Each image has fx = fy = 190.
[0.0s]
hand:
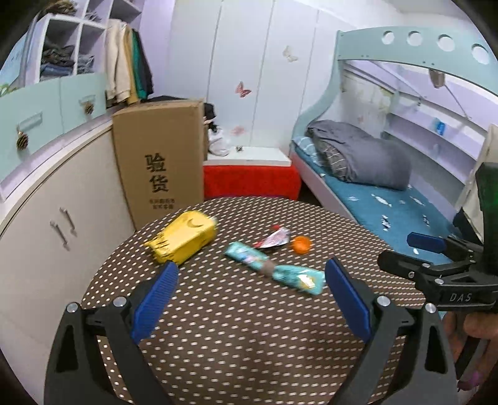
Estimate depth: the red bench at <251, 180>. 55.7 in
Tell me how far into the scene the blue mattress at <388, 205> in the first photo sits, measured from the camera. 40.8 in
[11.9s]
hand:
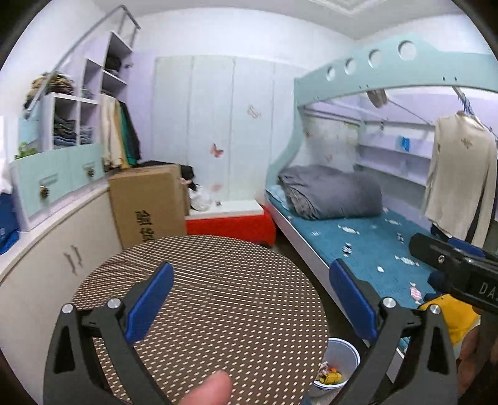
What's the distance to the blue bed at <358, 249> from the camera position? 39.3 in
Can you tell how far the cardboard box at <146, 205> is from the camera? 41.3 in
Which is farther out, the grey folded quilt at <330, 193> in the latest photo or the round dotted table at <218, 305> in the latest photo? the grey folded quilt
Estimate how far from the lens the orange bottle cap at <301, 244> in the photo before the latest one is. 11.6 in
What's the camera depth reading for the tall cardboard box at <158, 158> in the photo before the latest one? 32.9 in
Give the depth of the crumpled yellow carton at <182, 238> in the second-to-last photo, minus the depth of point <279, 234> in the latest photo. -65.5 in
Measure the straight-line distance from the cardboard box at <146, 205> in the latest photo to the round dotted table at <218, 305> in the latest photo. 36.8 in
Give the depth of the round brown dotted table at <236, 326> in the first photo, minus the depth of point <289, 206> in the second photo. -54.9 in
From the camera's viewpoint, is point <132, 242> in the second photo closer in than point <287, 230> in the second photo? yes
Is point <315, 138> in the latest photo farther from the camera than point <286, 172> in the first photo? yes
